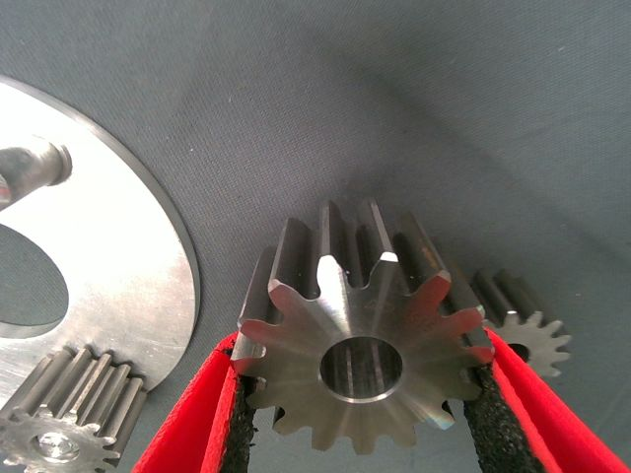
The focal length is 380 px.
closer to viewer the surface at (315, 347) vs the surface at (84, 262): The surface at (315, 347).
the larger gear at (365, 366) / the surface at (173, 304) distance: 8.1 centimetres.
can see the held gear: Yes.
